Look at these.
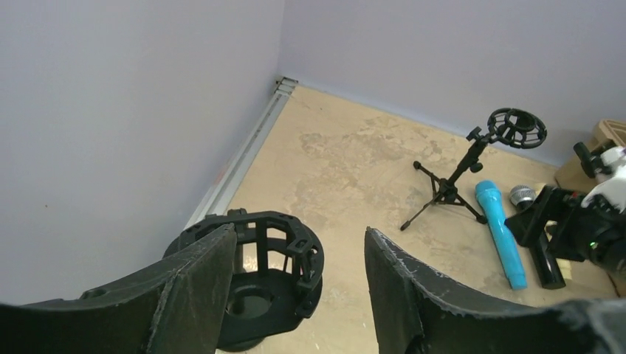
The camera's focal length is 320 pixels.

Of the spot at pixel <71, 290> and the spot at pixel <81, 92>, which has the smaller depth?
spot at pixel <81, 92>

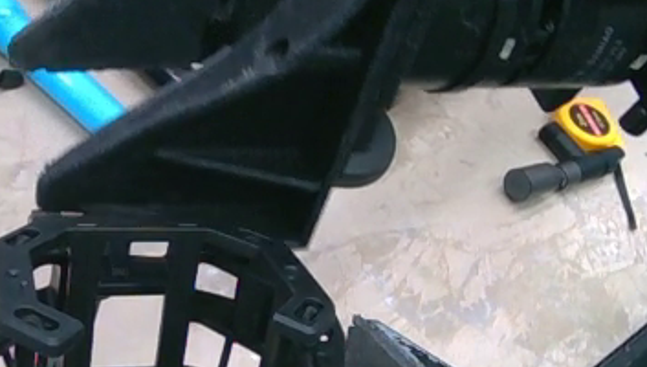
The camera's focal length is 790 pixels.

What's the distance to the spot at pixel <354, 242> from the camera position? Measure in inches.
24.9

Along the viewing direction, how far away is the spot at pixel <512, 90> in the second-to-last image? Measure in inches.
29.7

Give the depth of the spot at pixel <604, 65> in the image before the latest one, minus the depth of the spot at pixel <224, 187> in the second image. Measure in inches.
17.6

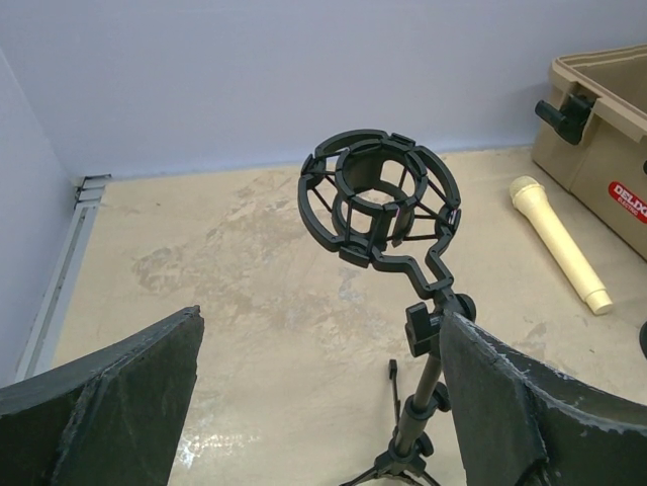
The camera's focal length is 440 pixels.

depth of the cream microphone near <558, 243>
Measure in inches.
22.4

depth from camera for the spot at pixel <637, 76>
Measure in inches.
27.1

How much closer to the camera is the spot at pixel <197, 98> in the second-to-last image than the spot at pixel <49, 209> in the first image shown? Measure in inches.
3.7

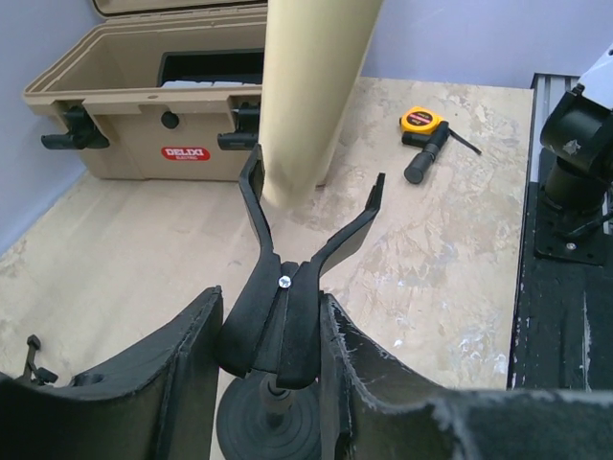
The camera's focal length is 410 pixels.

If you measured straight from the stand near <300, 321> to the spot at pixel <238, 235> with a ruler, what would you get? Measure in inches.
18.0

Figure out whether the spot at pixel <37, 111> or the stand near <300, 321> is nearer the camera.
stand near <300, 321>

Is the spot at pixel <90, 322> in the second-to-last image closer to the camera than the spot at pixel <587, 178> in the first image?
yes

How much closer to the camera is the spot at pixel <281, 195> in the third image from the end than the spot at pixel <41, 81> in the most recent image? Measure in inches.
14.3

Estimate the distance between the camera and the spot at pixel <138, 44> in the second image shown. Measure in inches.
10.3

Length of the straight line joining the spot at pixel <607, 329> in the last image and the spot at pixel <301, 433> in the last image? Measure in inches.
12.6

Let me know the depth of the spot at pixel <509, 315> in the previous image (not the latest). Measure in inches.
20.7

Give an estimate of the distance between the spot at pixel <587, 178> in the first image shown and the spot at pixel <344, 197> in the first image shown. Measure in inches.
22.0

